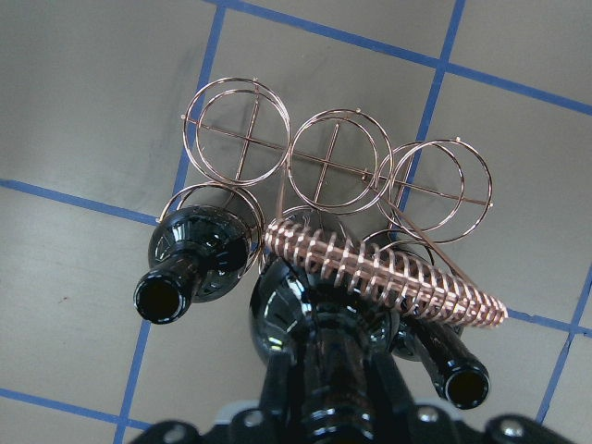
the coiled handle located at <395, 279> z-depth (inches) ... 6.0
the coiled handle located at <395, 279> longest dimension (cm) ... 9.3
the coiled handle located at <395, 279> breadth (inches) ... 0.8
